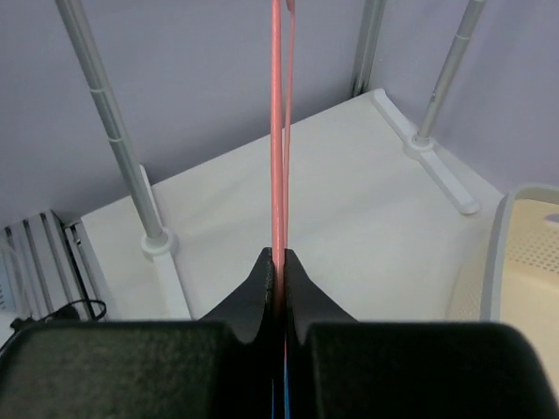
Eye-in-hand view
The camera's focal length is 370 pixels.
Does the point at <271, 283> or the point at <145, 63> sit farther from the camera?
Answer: the point at <145, 63>
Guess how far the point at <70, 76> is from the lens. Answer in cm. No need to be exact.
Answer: approx. 54 cm
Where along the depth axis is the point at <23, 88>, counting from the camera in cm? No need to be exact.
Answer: approx. 51 cm
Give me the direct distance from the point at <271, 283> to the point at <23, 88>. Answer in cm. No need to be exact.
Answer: approx. 57 cm
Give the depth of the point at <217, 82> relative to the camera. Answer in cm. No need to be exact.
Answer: approx. 68 cm
